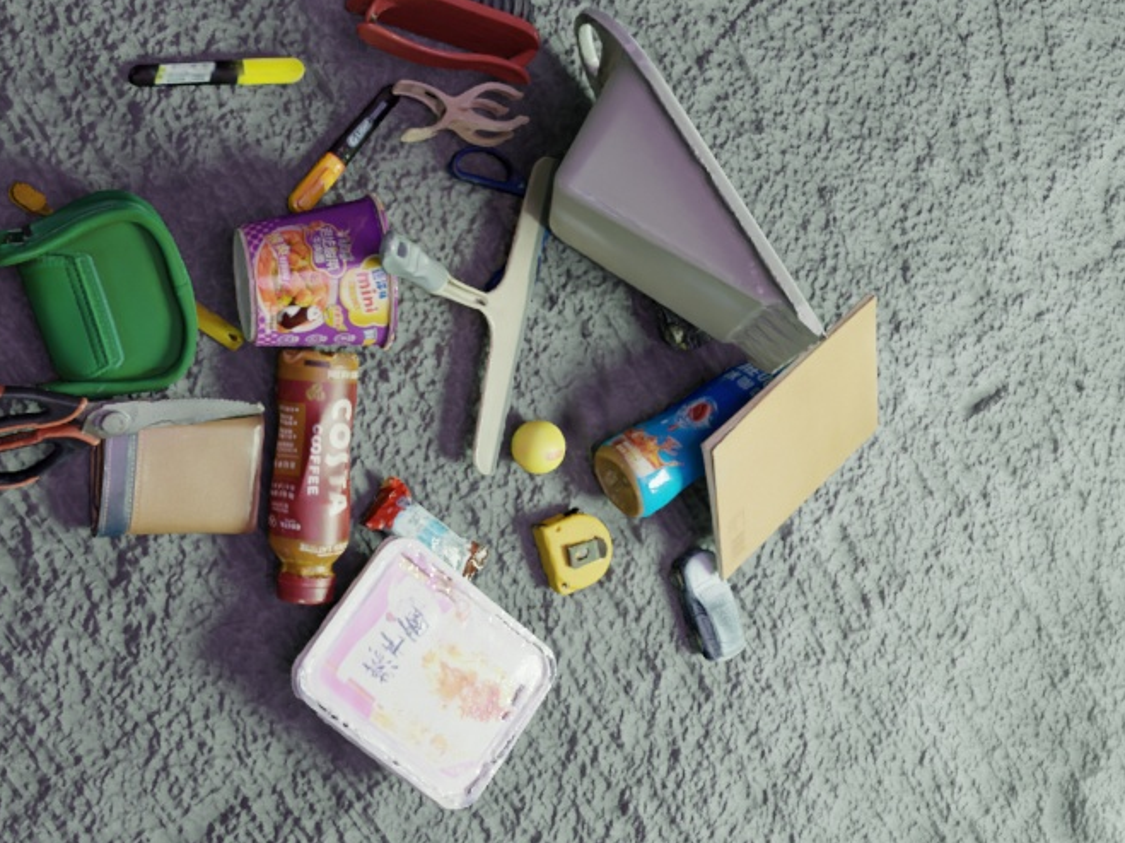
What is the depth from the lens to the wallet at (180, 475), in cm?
107.4
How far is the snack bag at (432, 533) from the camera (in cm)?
114.9
